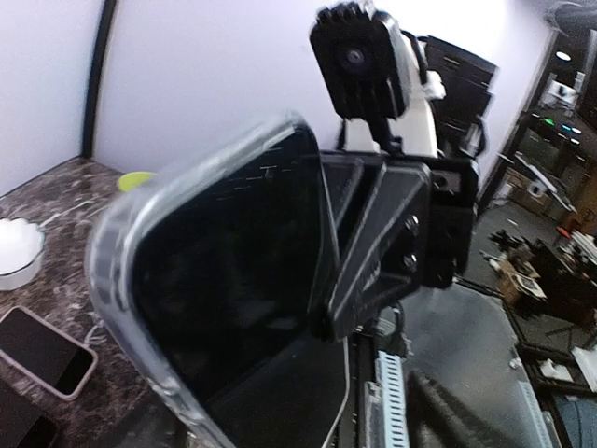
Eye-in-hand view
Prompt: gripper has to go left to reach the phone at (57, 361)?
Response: Yes

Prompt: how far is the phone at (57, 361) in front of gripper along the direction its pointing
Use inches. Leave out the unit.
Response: 5.2

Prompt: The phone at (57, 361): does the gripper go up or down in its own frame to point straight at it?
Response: down

